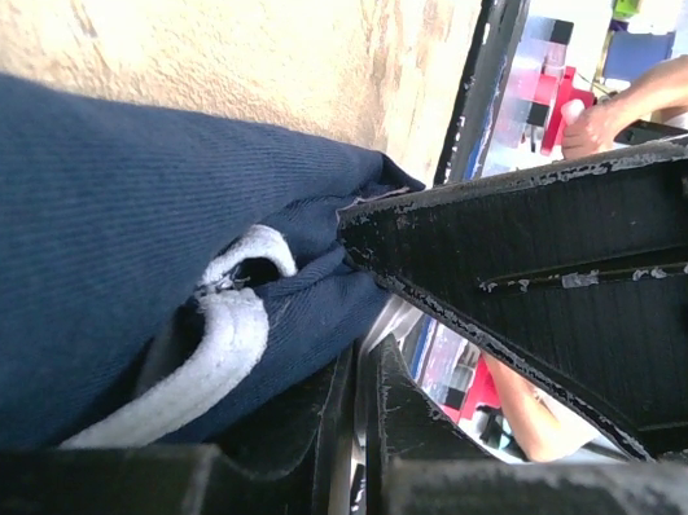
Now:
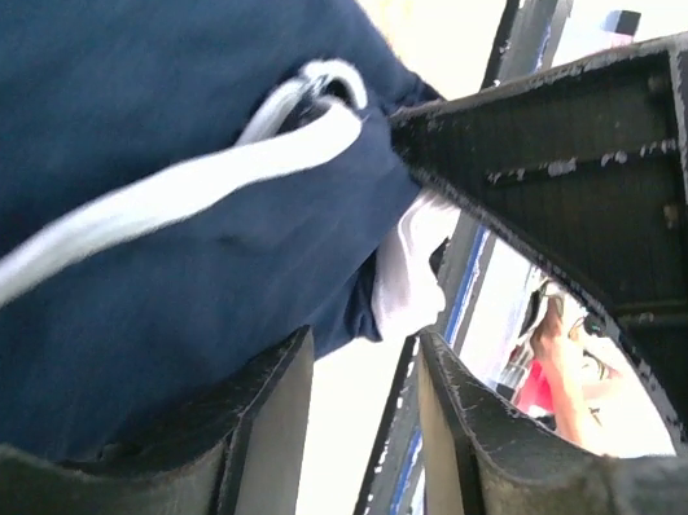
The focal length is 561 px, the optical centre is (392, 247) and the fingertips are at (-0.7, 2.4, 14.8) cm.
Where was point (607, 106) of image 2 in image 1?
[620, 200]
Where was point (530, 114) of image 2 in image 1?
[527, 208]
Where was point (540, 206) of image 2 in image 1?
[545, 317]
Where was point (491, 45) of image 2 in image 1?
[460, 80]
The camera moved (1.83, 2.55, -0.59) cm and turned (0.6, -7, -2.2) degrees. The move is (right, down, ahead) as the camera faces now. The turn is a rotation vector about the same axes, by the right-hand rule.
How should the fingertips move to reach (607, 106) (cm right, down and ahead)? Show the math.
In image 1: (620, 200)
Lens distortion: small
Corrected for the turn = (620, 200) rotated by (-0.6, 7, 2.2) degrees = (706, 214)
Disparity in y = 214 - 106 = 108 px
Pixels from centre = 214 - 247 = -33 px
Depth = (focal length * move down - pixels from centre * move ahead) / disparity = (561 * 2.55 - (-33) * (-0.59)) / 108 = (1430.55 - 19.47) / 108 = 1411.08 / 108 = 13.1 cm
Right of the camera = (x - centre x) * depth / focal length = (607 - 392) * 13.1 / 561 = 5.0 cm
Down from the camera = (y - centre y) * depth / focal length = (106 - 247) * 13.1 / 561 = -3.3 cm
From the fingertips = (right, down, depth) - fingertips = (5.0, -3.3, 13.1) - (-0.7, 2.4, 14.8) = (5.7, -5.7, -1.7) cm
Between the fingers? no
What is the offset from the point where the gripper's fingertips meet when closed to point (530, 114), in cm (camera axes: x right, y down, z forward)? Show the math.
In image 1: (527, 208)
Lens distortion: small
Corrected for the turn = (527, 208) rotated by (-0.6, 7, 2.2) degrees = (603, 219)
Disparity in y = 219 - 114 = 105 px
Pixels from centre = 219 - 247 = -28 px
Depth = (focal length * move down - pixels from centre * move ahead) / disparity = (561 * 2.55 - (-28) * (-0.59)) / 105 = (1430.55 - 16.52) / 105 = 1414.03 / 105 = 13.5 cm
Right of the camera = (x - centre x) * depth / focal length = (530 - 392) * 13.5 / 561 = 3.3 cm
Down from the camera = (y - centre y) * depth / focal length = (114 - 247) * 13.5 / 561 = -3.2 cm
From the fingertips = (right, down, depth) - fingertips = (3.3, -3.2, 13.5) - (-0.7, 2.4, 14.8) = (4.0, -5.6, -1.3) cm
Between the fingers? no
